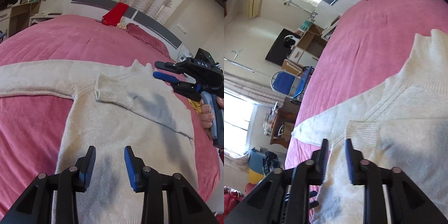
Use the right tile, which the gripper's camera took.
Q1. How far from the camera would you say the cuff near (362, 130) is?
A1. About 240 millimeters

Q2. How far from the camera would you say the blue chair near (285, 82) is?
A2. About 1319 millimeters

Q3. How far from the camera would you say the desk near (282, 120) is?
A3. About 1481 millimeters

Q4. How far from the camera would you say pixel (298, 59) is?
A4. About 1503 millimeters

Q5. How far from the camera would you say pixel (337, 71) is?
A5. About 452 millimeters

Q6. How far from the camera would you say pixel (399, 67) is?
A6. About 210 millimeters

